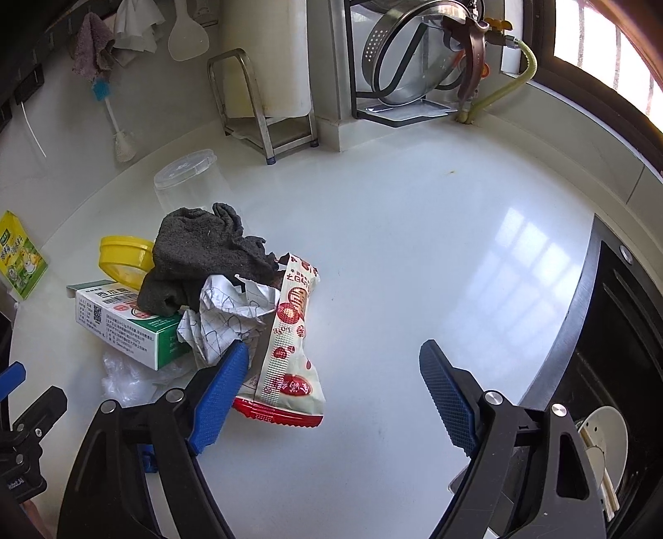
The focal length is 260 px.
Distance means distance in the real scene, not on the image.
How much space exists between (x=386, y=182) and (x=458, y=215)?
0.087m

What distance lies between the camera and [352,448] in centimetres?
12.4

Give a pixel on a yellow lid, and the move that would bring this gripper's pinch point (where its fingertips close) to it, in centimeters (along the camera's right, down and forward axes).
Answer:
[124,257], offset (-15.0, -5.4, 0.7)

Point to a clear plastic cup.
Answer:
[187,183]

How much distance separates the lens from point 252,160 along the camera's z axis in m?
0.321

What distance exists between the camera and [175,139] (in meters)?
0.363

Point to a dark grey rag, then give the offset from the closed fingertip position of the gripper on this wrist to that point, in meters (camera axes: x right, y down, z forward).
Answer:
(203, 257), offset (-0.074, -0.051, 0.001)

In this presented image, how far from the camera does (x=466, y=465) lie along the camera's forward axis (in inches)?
4.26

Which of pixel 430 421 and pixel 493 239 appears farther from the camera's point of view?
pixel 493 239

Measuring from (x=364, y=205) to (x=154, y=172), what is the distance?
0.408m

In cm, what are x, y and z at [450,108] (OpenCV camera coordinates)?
(18.0, -26.8, 29.4)

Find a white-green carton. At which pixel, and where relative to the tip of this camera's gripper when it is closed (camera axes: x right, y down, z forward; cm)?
(124, 328), offset (-12.9, -0.9, -1.4)

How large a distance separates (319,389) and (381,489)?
75mm

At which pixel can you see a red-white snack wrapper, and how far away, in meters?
(290,348), 0.110 meters

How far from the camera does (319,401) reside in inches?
4.41

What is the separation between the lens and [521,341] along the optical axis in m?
0.149

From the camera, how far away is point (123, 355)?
12.4 cm

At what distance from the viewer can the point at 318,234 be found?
0.221 metres

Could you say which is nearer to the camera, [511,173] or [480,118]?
[511,173]

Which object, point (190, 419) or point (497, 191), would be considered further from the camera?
point (497, 191)

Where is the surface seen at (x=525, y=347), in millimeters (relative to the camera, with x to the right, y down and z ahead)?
(143, 48, 146)

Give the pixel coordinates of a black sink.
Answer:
[613, 373]

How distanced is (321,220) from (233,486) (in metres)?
0.225
